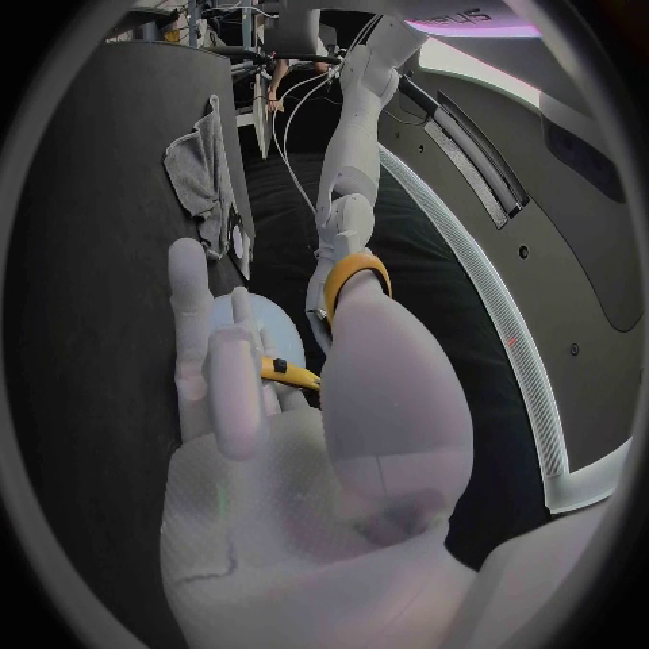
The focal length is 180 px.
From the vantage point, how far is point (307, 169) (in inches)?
72.51

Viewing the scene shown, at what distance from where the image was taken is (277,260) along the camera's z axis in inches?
43.34

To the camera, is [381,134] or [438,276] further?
[381,134]

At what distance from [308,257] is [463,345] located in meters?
1.121

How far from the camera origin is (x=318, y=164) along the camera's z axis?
6.397 feet

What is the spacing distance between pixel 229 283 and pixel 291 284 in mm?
614

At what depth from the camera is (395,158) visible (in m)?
1.886

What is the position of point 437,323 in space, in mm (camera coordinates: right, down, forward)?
(761, 2, 1035)

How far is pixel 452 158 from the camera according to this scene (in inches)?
15.45

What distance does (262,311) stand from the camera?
23.1 centimetres

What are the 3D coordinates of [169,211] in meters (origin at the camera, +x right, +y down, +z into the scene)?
(-0.216, -0.129, 0.192)

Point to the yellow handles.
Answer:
[352,269]

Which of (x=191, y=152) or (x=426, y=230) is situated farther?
(x=426, y=230)

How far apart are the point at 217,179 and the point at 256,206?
4.086ft

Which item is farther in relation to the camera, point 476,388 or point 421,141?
point 421,141

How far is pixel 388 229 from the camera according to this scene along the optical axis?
140.4 centimetres

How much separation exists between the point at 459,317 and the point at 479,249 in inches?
22.38

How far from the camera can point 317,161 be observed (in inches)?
78.80
